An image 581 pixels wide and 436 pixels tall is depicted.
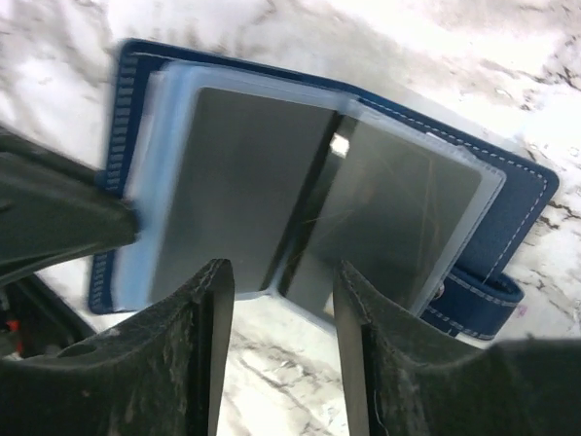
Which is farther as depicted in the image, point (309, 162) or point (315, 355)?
point (315, 355)

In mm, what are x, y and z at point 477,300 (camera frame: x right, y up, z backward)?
(67, -30, -150)

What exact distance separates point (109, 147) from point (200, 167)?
2.7cm

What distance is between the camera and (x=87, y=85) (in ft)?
0.823

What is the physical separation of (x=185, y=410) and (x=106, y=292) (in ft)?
0.277

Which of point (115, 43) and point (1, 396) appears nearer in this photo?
point (1, 396)

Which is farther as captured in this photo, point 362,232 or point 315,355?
point 315,355

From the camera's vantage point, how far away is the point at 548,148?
14.2cm

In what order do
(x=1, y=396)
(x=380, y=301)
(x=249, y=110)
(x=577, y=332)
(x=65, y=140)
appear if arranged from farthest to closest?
(x=65, y=140), (x=577, y=332), (x=249, y=110), (x=380, y=301), (x=1, y=396)

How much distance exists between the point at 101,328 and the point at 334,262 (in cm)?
21.7

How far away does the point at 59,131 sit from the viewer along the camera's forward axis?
27.5 centimetres

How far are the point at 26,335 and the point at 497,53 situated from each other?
391 mm

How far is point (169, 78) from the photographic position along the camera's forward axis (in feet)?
0.381

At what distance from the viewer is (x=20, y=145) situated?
12.4 cm

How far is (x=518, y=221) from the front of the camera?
0.478 ft

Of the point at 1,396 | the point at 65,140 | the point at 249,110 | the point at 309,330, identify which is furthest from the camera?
the point at 65,140

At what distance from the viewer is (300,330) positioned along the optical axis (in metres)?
0.215

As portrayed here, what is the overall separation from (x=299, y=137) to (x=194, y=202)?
0.042 meters

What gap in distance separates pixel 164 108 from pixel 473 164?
99 mm

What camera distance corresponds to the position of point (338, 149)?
0.155 m

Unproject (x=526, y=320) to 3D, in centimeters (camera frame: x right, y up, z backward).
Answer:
(9.0, -3.9, -15.9)

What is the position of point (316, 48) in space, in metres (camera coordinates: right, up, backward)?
(0.011, 0.071, -0.174)

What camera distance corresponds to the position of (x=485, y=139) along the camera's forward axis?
151 mm
